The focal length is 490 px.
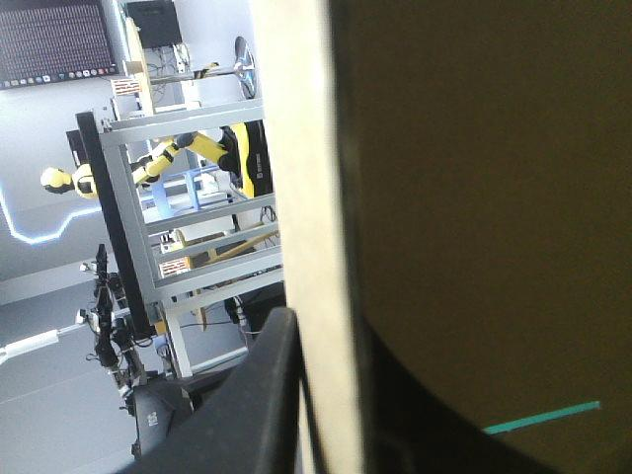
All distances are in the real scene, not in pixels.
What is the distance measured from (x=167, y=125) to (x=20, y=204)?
2907 millimetres

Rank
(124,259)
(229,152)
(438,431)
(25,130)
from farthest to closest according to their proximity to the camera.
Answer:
(25,130)
(229,152)
(124,259)
(438,431)

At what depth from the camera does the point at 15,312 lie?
4924 mm

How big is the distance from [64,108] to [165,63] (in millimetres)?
1079

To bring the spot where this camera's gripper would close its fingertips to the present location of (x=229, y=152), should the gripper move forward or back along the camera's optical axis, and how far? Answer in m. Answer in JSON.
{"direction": "forward", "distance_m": 3.640}

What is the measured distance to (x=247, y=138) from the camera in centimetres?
342.5

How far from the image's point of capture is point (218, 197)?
4782 mm

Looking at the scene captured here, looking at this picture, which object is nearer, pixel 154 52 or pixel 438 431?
pixel 438 431

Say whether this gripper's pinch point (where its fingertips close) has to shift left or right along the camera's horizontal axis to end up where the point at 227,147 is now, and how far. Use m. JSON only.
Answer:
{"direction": "left", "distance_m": 0.657}

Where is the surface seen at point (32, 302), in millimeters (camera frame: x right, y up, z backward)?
(-2856, -919, -5031)

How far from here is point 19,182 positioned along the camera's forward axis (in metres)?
4.864

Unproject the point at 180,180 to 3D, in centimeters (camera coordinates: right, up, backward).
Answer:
(-125.4, 30.9, -464.2)

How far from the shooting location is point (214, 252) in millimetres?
3451

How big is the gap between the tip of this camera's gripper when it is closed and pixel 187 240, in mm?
3471

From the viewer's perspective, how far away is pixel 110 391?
4.102 m

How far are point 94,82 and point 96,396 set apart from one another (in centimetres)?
295.5

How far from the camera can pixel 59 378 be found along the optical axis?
4.267 m

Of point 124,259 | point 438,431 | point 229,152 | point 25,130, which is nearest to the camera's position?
point 438,431

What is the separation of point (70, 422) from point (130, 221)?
205.1 cm

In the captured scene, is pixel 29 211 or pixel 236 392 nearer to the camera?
pixel 236 392

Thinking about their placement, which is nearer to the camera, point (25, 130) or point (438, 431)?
point (438, 431)

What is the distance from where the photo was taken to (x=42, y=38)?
4.608 meters

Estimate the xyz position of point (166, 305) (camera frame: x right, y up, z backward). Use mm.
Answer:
(-942, -601, -3163)

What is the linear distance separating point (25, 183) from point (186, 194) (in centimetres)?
164.5

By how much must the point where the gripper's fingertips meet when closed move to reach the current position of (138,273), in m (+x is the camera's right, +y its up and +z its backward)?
(-1.049, -0.333, -2.841)

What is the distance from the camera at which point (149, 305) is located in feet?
10.210

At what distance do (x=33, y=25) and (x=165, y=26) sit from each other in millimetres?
1176
